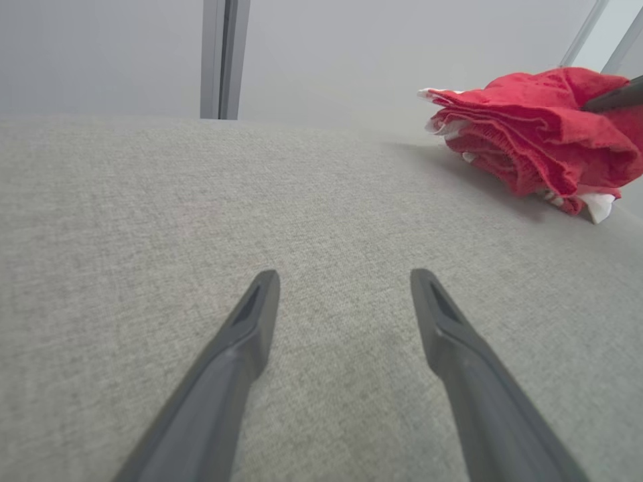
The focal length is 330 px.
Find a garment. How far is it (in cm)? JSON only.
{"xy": [540, 133], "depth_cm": 25.3}
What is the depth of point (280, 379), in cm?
9.8
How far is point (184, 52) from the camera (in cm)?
45.6
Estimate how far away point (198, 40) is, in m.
0.458
